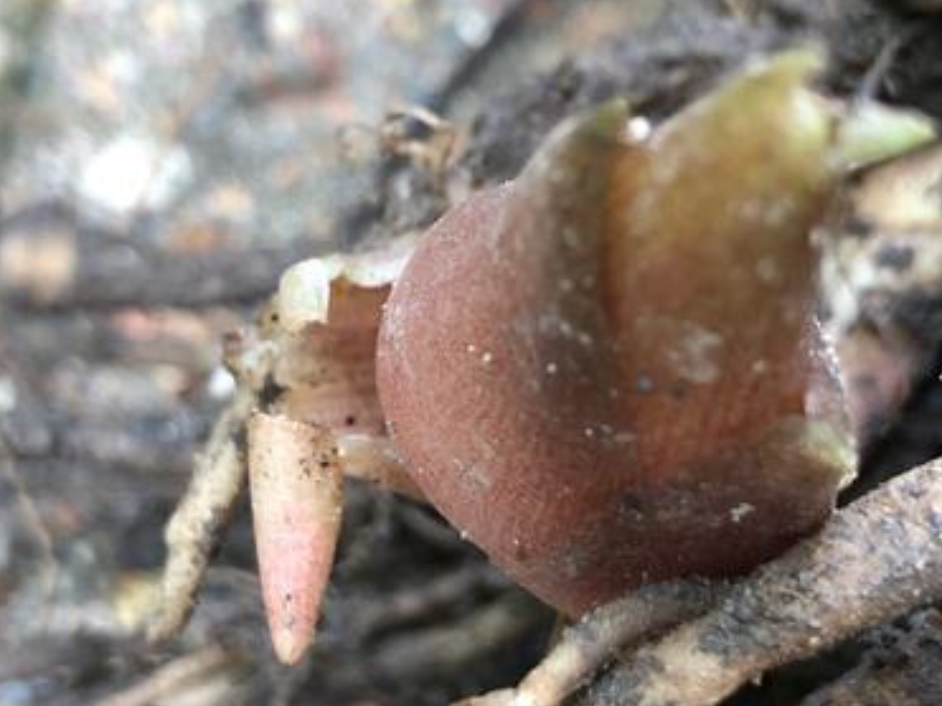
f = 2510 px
From where this photo was taken, how far away is the pointed pink sprout at (293, 524)? Roughly is fine. Reply in plain English. Answer: Around 11 cm.
Compute the real length of the pointed pink sprout at (293, 524). Roughly is fine. Reply in plain English. Answer: Estimated 1 cm.
